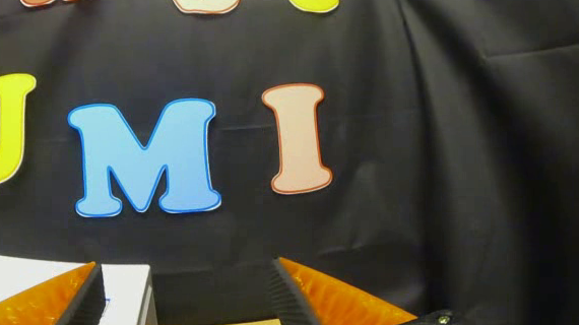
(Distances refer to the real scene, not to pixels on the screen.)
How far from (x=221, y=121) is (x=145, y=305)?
502 mm

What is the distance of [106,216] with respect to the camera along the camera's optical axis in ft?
2.20

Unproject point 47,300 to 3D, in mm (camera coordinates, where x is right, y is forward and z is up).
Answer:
(-85, 88, -65)

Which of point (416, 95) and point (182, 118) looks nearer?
point (182, 118)

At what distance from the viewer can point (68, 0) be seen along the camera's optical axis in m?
0.58

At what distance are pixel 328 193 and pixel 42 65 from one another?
0.83 metres

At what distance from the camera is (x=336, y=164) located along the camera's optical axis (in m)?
0.90

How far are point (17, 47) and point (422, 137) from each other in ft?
3.67

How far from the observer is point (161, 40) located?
69.4 cm

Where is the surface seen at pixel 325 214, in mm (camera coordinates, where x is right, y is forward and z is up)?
(105, 892, -162)

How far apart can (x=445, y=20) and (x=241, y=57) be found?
0.58 m

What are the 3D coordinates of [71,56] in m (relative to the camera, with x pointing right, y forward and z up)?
(-0.503, 0.603, 0.286)

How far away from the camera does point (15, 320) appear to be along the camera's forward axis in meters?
0.07

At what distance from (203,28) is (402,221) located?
2.672 feet

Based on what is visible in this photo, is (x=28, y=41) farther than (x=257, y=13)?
No

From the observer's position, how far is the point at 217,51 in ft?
2.48

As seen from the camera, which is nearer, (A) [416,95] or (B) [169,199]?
(B) [169,199]

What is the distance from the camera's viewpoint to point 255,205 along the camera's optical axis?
0.81 m

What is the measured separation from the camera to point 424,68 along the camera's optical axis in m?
0.84

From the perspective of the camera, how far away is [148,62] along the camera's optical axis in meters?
0.69

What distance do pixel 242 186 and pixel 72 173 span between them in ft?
1.36
